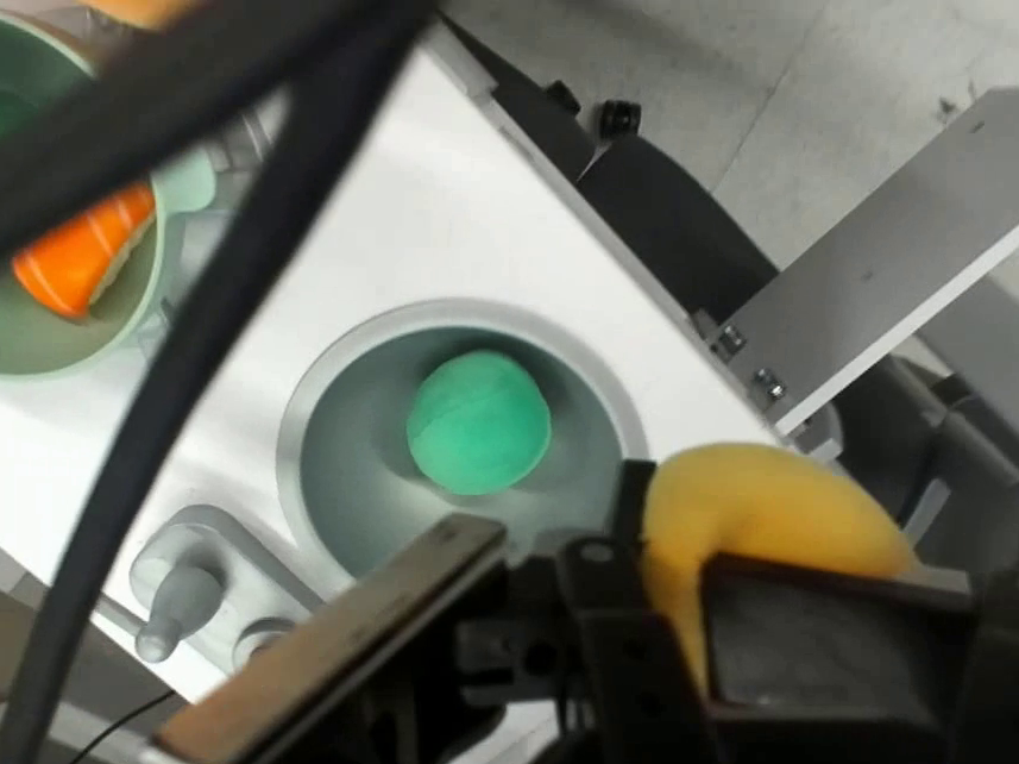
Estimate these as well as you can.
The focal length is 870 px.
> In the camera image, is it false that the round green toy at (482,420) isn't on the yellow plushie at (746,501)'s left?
Yes.
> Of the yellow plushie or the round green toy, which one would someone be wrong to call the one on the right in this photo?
The round green toy.
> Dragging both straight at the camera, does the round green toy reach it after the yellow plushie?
Yes.
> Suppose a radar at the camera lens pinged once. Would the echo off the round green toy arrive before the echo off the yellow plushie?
No.
